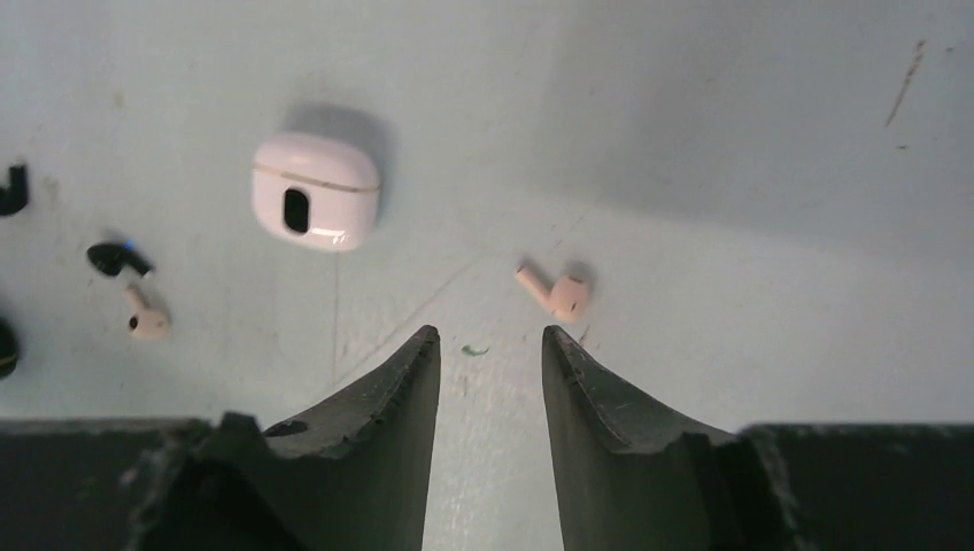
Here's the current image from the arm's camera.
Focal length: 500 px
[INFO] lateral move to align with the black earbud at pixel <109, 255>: 194mm to the left.
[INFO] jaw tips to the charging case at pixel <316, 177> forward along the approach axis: 68mm.
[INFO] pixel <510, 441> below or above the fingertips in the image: Below.
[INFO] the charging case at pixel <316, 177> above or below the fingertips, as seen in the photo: Above.
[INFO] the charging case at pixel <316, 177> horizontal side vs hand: Left.
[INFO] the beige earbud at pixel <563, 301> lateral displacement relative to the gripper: 30mm to the right.
